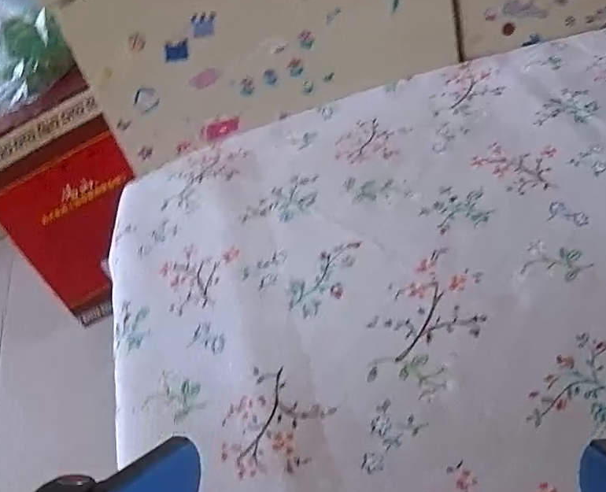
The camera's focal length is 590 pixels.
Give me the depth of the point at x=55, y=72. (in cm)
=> Around 58.6 cm.
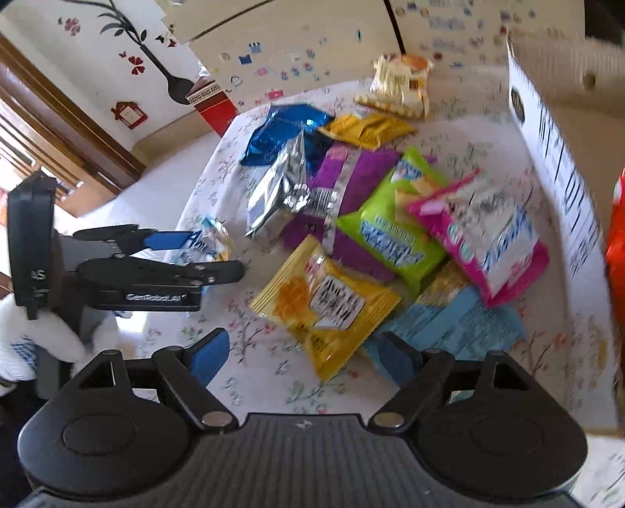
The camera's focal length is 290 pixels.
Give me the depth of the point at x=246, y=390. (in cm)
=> Around 19.7 cm.
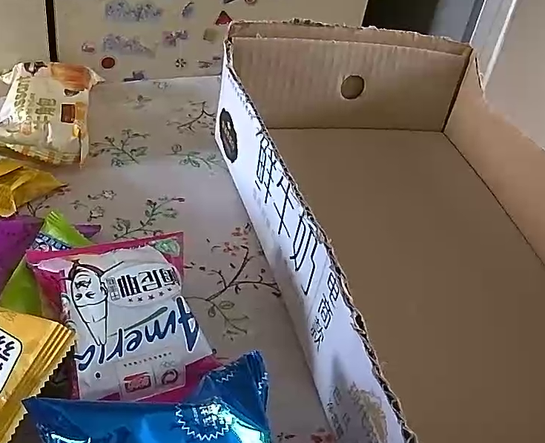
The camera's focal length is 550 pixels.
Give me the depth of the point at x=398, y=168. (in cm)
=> Around 38.4 cm.
